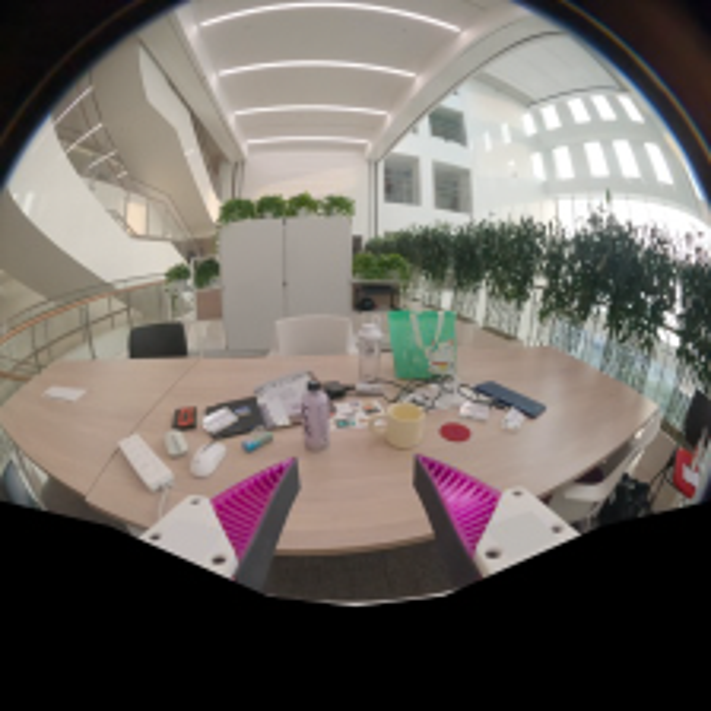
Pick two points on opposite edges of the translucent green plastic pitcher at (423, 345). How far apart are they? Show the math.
Real size ≈ 24.6 cm
Opposite edges: (392, 345), (455, 345)
Size in the image = 455 - 392 = 63 px
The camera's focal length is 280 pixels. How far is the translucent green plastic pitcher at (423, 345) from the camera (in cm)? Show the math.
Depth = focal length * real size / size in the image = 280 * 24.6 / 63 = 109.3 cm
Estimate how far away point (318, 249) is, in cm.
310.8
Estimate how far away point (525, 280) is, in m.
2.71
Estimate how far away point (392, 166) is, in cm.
653.2
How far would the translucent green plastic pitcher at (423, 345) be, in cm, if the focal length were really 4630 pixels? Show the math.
Depth = focal length * real size / size in the image = 4630 * 24.6 / 63 = 1807.9 cm
